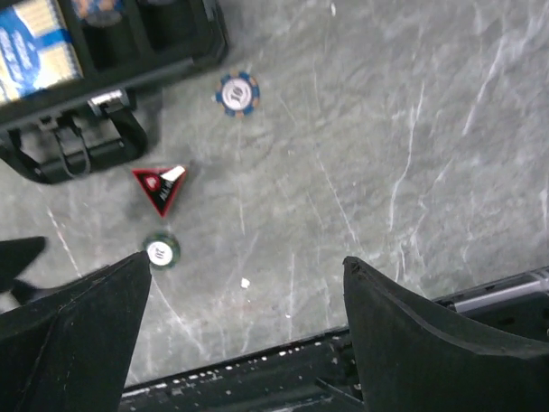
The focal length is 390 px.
distance from camera to the blue chip at <236, 95>?
Options: 0.611 metres | 0.359 metres
0.359 metres

Before the grasp: does the blue chip at <236, 95> fit within a 0.02 metres grip aperture?
Options: No | Yes
No

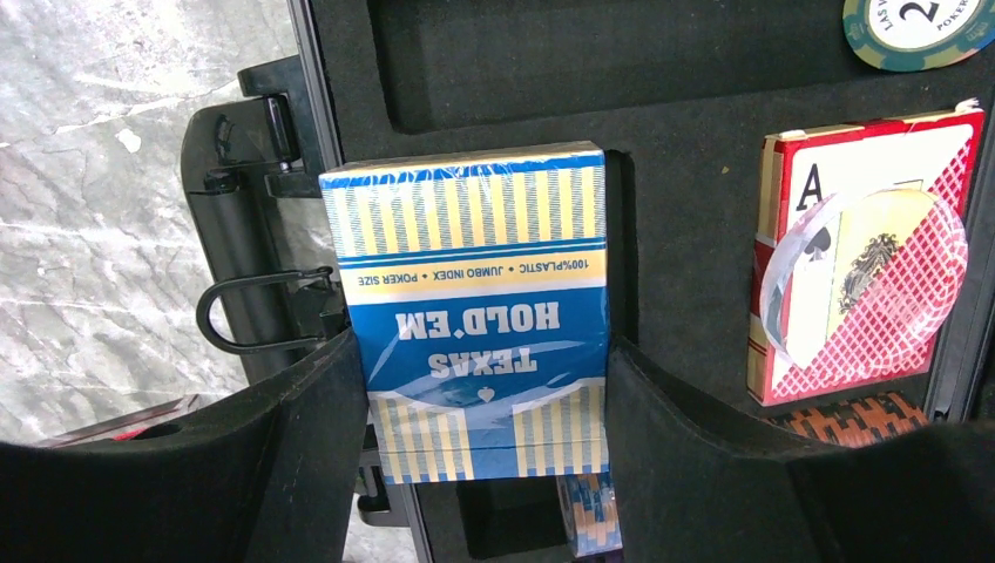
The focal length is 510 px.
distance from camera to the green-edged chip?
Options: 0.100 metres | 0.153 metres
0.153 metres

Before the grasp: does the blue-yellow striped card box at <467, 231> fit within a 0.03 metres grip aperture?
Options: No | Yes
No

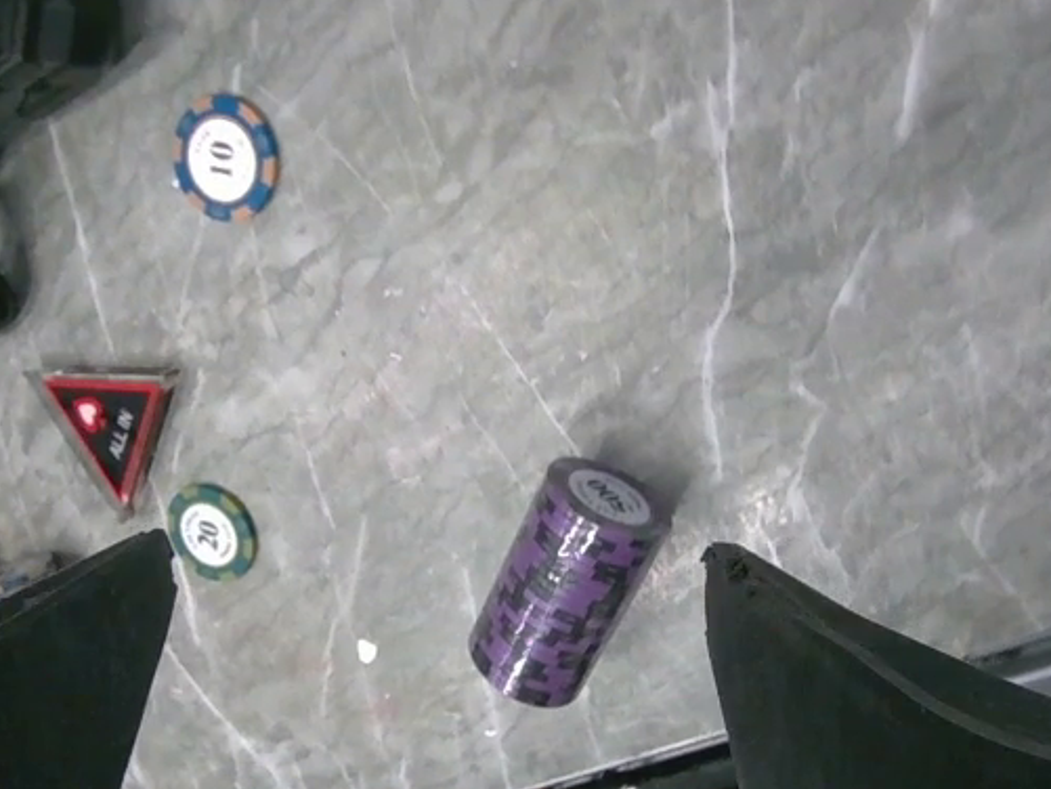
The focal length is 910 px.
distance from camera to the red triangular token?
Options: 0.240 metres | 0.344 metres
0.344 metres

Before the grasp: does the green chip at <210, 521> fit within a 0.02 metres grip aperture?
Options: No | Yes
No

